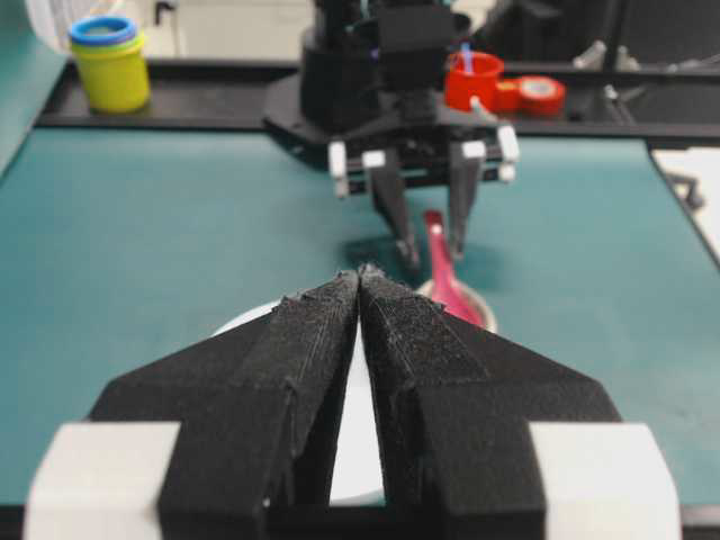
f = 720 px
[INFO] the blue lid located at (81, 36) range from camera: 68 centimeters
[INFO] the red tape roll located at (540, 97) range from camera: 75 centimeters
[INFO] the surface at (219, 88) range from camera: 79 centimeters
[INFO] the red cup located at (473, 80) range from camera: 73 centimeters
